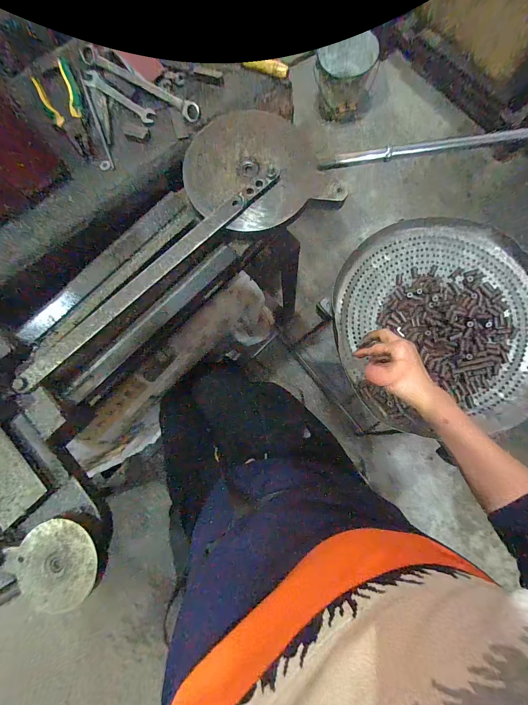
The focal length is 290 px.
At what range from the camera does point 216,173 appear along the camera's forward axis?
42.8cm

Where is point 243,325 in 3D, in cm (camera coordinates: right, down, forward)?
(-4.1, -5.5, 58.7)

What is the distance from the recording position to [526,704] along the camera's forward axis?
13.1 cm

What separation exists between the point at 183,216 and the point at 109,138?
201mm

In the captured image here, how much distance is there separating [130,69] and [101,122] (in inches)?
4.59

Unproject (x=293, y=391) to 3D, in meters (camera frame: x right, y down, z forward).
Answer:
(0.062, 0.081, 0.603)

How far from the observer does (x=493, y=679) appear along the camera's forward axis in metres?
0.140

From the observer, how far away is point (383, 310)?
1.850 feet

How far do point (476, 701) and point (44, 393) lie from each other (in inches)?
19.22

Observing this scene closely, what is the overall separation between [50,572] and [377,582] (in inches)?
14.65

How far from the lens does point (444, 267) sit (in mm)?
565

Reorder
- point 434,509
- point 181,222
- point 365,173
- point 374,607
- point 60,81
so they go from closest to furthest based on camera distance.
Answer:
point 374,607, point 181,222, point 60,81, point 434,509, point 365,173

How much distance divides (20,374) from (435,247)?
0.723 m

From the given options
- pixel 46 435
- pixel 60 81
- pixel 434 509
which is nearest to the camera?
pixel 46 435

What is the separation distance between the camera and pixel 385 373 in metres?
0.414

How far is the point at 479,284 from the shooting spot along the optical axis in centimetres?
55.2

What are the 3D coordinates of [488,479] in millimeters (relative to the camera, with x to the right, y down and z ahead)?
(270, 153, 350)

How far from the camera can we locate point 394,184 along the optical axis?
4.362 feet

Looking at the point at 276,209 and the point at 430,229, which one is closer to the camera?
the point at 276,209

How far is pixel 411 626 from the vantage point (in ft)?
0.552

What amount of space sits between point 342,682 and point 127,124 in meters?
0.716

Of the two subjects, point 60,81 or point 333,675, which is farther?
point 60,81
